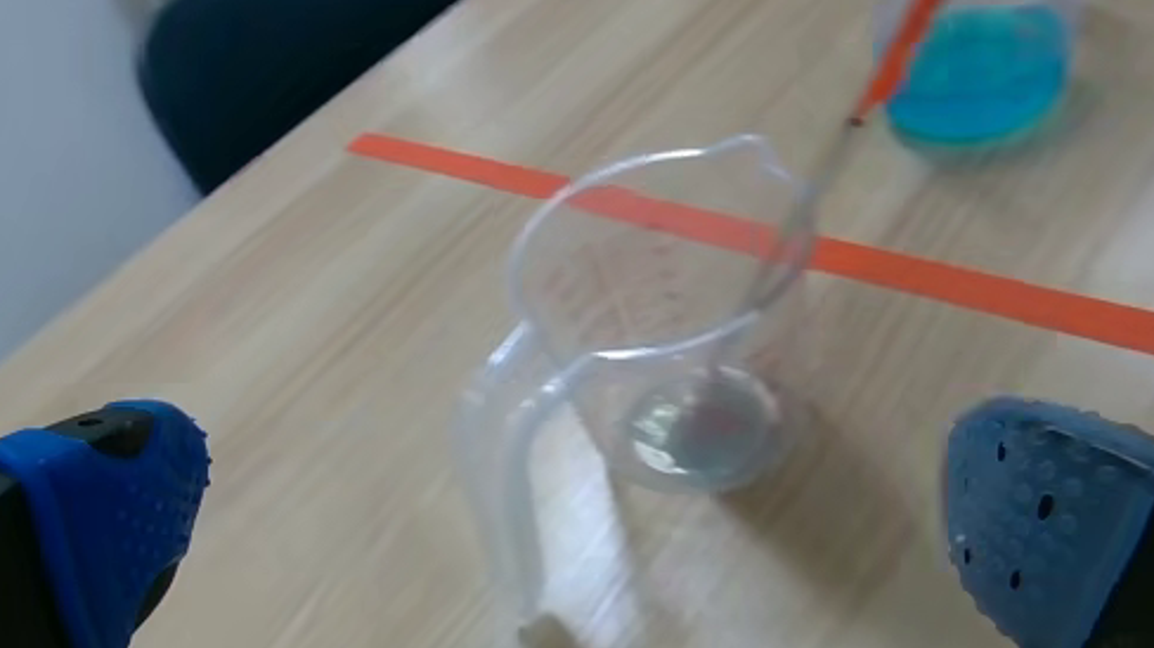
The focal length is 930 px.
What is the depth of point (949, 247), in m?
0.361
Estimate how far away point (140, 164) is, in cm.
187.8
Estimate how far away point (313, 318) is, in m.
0.470
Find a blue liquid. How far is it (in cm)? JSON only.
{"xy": [992, 65], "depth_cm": 36.7}
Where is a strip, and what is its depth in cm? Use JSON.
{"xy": [1122, 325], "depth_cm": 31.1}
